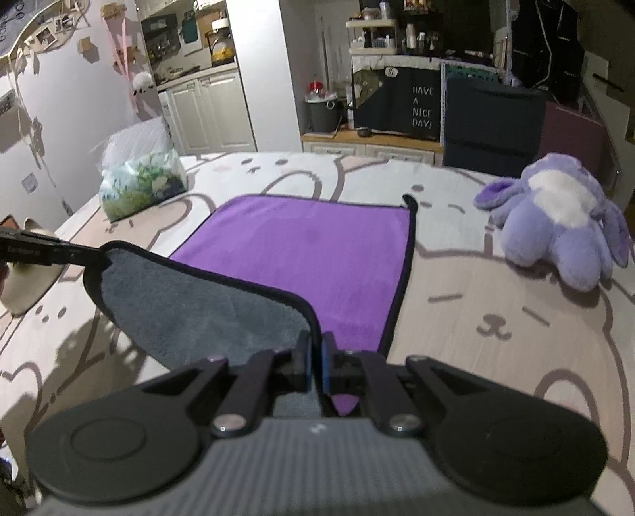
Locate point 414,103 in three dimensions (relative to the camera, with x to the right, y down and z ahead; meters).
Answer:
(0.637, -1.099, 1.658)

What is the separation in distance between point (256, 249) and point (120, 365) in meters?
0.210

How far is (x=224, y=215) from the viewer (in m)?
0.412

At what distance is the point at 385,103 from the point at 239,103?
117.1 cm

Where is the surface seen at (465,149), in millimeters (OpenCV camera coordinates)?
(546, -443, 929)

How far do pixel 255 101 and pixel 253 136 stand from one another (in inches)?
12.93

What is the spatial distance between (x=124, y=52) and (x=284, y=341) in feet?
4.157

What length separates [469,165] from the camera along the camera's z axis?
3.180 feet

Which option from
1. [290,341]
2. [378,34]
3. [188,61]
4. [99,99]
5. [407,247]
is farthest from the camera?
[188,61]

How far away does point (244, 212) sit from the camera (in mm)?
411

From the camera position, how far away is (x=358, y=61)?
1.609 meters

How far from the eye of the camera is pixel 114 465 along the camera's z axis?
0.116 feet

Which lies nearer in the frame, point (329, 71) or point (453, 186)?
point (453, 186)

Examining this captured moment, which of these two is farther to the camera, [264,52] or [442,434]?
[264,52]

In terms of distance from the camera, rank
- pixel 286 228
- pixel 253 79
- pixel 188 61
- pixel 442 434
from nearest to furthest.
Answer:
pixel 442 434 < pixel 286 228 < pixel 253 79 < pixel 188 61

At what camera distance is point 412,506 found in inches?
1.32

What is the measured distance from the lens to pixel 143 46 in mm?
803

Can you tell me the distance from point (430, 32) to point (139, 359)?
2.104m

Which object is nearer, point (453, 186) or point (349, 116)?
point (453, 186)

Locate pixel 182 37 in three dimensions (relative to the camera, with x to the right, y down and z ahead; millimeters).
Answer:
(-1425, -2436, 2143)

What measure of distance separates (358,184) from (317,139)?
1827mm

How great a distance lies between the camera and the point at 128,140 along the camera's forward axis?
0.434 m

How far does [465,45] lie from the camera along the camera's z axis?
1.434 metres
